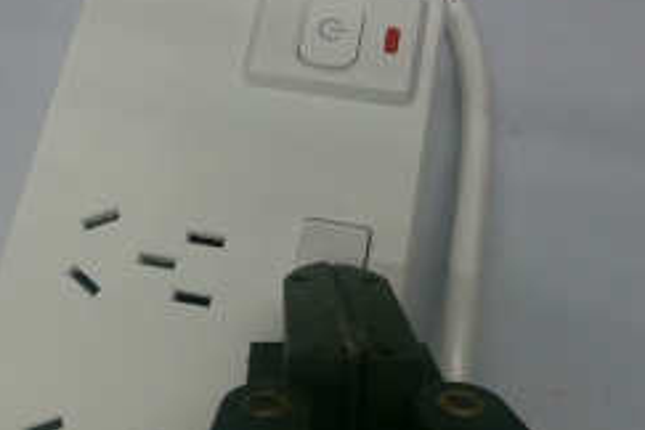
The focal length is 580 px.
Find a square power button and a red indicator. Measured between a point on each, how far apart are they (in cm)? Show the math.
Square power button: pixel (338, 38), depth: about 12.6 cm
Red indicator: pixel (391, 35), depth: about 12.6 cm
Offset in the image plane: about 1.2 cm
Depth offset = 12.6 - 12.6 = 0.0 cm
Total distance = sqrt(offset in the image plane^2 + depth offset^2) = sqrt(1.2^2 + 0.0^2) = 1.2 cm
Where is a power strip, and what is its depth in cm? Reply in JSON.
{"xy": [229, 165], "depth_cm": 12.3}
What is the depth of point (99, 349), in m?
0.115
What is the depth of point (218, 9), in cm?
13.2
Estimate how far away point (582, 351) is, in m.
0.135
